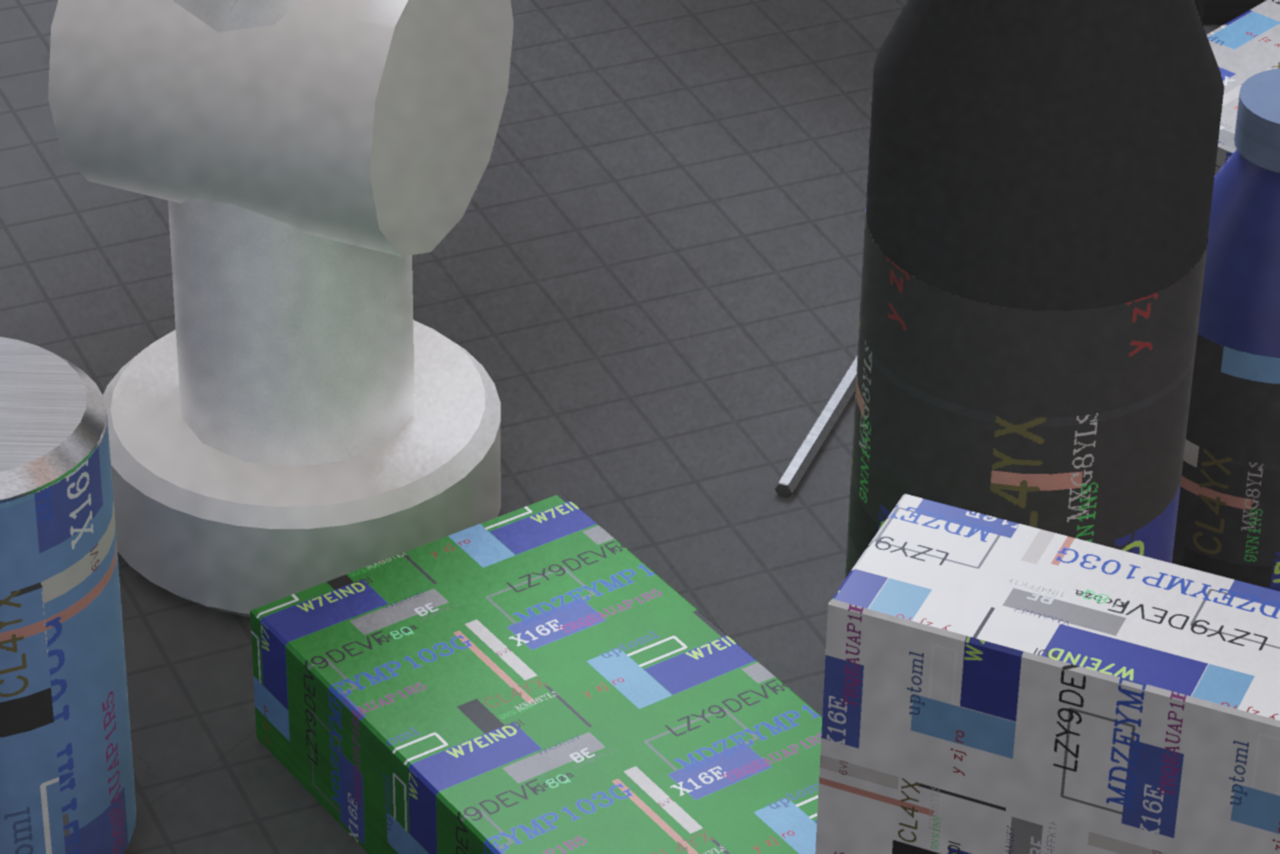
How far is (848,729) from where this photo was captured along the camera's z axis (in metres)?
0.718

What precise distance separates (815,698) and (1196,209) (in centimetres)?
18.6

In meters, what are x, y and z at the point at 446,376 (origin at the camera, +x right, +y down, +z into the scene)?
(-0.051, -0.013, 1.020)

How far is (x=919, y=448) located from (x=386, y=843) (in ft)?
0.511

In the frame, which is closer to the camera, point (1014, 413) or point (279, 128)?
point (1014, 413)

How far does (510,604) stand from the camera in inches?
36.56

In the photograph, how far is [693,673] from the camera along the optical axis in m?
0.907

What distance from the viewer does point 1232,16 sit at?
126.4 centimetres

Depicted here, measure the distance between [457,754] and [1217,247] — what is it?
0.224 metres

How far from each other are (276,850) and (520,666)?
72 millimetres

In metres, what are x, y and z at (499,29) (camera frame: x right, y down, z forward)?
(-0.035, -0.098, 0.963)

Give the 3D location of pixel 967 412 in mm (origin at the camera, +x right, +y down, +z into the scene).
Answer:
(72, -3, 853)

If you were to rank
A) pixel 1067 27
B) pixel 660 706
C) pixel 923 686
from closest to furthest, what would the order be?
pixel 923 686, pixel 1067 27, pixel 660 706

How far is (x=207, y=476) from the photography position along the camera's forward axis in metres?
0.980

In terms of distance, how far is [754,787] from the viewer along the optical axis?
2.863 ft

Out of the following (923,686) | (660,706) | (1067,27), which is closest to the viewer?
(923,686)

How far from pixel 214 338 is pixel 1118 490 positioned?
23.9 cm

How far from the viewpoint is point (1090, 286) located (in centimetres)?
83.2

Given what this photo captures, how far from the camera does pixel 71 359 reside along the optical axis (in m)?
1.089

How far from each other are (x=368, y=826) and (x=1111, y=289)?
217 millimetres

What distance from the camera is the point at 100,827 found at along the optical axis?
891 mm

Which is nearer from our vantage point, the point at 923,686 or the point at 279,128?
the point at 923,686

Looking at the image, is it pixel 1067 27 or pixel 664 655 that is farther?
pixel 664 655
